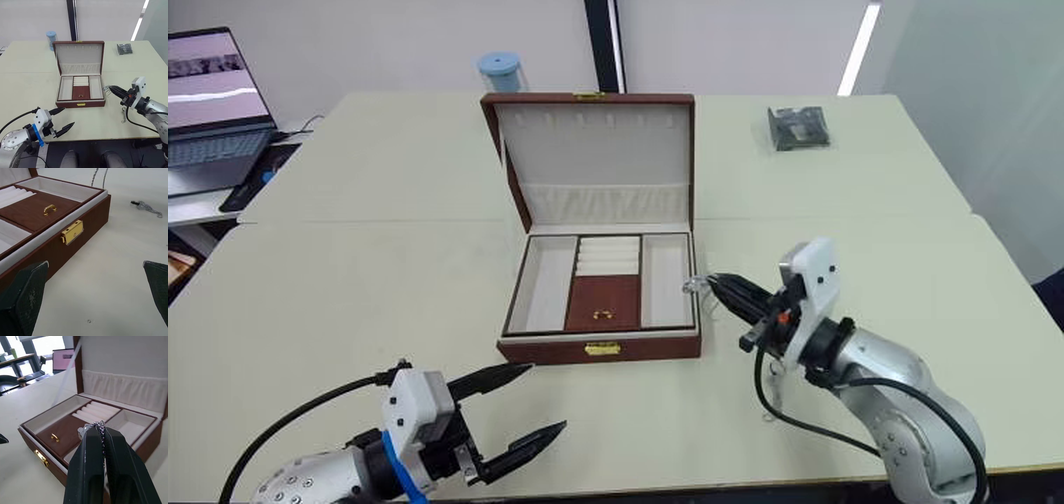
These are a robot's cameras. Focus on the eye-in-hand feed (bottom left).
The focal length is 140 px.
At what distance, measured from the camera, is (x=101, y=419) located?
25.1 cm

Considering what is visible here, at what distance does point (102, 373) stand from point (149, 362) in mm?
108

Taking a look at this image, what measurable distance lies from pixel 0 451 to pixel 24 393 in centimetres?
38.1

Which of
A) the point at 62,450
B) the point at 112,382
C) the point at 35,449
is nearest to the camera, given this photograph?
the point at 62,450

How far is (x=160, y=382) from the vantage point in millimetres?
218

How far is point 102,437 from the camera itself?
94 millimetres

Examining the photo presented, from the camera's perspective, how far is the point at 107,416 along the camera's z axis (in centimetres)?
25.5

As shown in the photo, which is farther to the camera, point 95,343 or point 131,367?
point 95,343

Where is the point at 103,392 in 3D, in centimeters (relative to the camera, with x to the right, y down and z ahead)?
(4.6, -6.4, 31.8)

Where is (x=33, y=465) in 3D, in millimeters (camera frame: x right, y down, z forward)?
(-98, 88, 268)

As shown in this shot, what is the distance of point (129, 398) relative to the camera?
0.272 meters

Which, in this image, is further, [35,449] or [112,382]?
[112,382]

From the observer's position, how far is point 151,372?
22.6 centimetres

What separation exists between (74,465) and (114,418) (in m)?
0.190

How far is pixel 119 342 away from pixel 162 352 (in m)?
0.086

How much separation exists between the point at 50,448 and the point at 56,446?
10 mm

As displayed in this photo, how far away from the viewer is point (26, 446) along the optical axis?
0.321m

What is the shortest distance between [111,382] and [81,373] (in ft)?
0.323

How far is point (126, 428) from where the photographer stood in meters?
0.237

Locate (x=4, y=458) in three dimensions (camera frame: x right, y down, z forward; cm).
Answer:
(-17.1, 8.3, 30.1)

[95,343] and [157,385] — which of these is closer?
[157,385]

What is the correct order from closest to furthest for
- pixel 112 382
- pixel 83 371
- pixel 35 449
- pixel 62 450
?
pixel 62 450, pixel 35 449, pixel 112 382, pixel 83 371

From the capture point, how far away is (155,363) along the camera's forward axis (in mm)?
216
